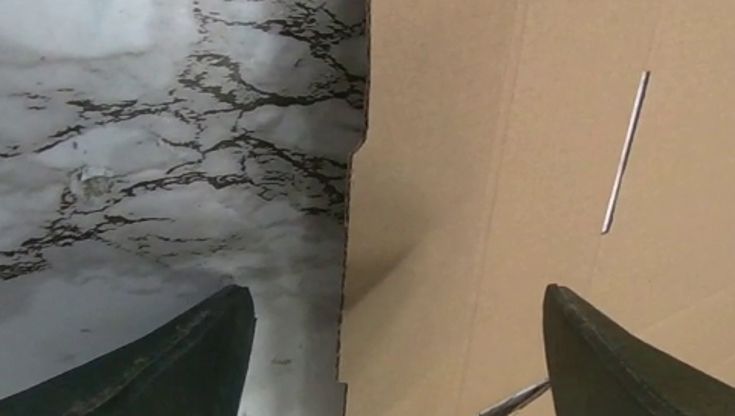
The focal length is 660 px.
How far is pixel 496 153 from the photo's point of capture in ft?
0.596

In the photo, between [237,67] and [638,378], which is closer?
[638,378]

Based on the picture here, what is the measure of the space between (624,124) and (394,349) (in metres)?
0.106

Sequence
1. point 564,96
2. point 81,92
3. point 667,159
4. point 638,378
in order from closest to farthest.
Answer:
point 638,378, point 81,92, point 564,96, point 667,159

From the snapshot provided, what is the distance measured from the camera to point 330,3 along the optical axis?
136mm

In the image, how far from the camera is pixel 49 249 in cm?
12.6

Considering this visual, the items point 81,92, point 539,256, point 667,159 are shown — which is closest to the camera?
point 81,92

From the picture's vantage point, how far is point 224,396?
12.9cm

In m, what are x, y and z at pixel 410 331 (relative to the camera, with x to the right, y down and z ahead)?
(0.013, 0.035, 0.188)

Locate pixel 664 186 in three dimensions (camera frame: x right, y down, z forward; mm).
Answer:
(113, -8, 243)

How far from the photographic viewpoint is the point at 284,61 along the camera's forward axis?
5.37 inches

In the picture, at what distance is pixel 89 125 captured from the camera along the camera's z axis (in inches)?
4.77

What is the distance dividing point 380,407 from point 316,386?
0.79 inches

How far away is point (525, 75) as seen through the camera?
0.576 ft

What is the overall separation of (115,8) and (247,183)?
0.143 feet

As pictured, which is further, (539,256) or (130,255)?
(539,256)

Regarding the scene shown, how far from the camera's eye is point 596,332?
0.352ft

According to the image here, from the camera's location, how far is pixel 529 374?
0.241 metres

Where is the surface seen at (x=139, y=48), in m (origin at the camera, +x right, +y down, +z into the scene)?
(-0.040, -0.028, 0.120)

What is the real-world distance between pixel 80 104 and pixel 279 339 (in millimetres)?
75

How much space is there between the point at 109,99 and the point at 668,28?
16.8 centimetres

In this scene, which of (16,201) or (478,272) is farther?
(478,272)
